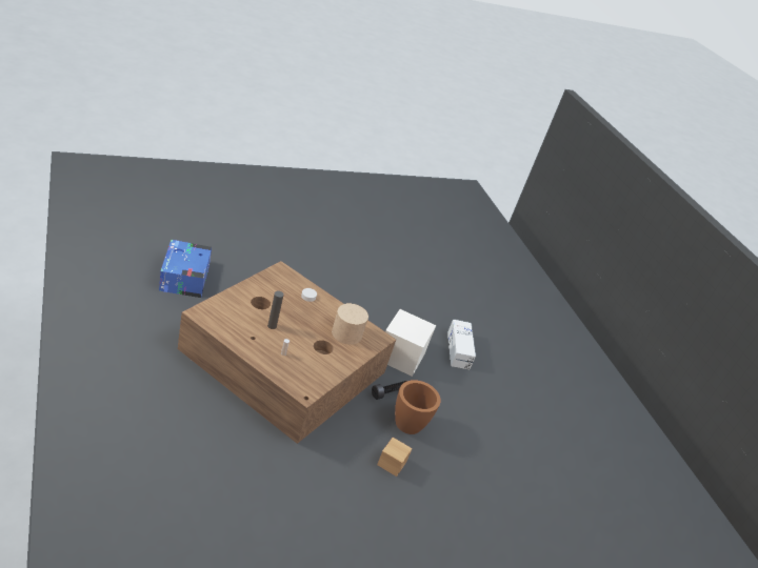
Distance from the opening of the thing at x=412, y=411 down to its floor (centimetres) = 5.0 cm
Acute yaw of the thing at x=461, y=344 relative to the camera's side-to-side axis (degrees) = 89 deg
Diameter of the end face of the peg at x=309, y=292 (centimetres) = 2.0 cm
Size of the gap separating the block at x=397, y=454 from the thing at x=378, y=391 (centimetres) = 7.9 cm
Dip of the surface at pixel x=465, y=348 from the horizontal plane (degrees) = 2 deg
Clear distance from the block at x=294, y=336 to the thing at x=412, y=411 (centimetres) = 4.9 cm
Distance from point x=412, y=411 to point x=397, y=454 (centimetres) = 5.8 cm
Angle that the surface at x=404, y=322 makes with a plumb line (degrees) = 90 deg
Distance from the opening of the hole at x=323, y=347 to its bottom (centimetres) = 1.7 cm
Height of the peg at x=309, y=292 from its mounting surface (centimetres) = 0.7 cm
